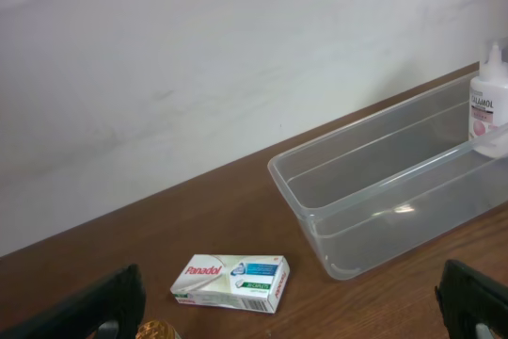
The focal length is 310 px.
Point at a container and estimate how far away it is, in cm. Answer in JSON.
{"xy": [390, 180], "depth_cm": 25.4}
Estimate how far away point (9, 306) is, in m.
0.437
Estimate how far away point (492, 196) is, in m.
0.306
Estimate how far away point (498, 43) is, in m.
0.336
